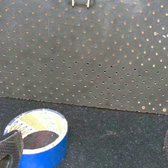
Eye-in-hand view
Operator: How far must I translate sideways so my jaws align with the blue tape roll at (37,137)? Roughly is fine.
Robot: 10 centimetres to the left.
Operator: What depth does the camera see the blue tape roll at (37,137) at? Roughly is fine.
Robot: Approx. 28 centimetres.
